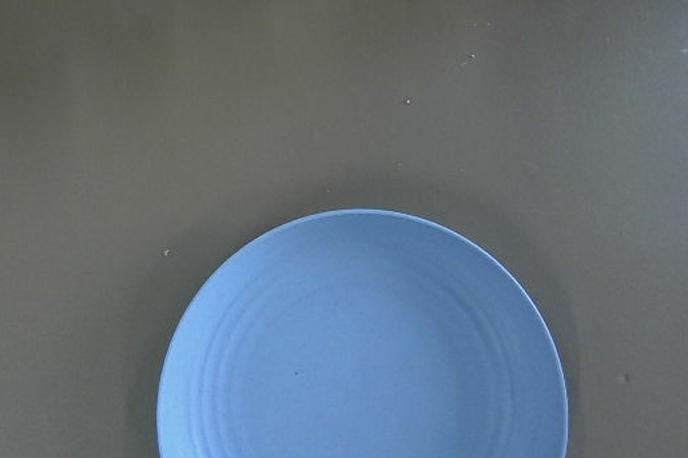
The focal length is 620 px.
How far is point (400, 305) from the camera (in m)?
0.370
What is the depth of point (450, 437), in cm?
36.6
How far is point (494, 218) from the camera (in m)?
0.375
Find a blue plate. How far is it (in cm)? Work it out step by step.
Position in the image: (361, 333)
Opposite edges: (175, 334), (549, 334)
Span in pixels = 549 - 175 = 374 px
True span ≈ 21.0 cm
Depth = focal length × true span / span in pixels = 620 × 21.0 / 374 = 34.8 cm
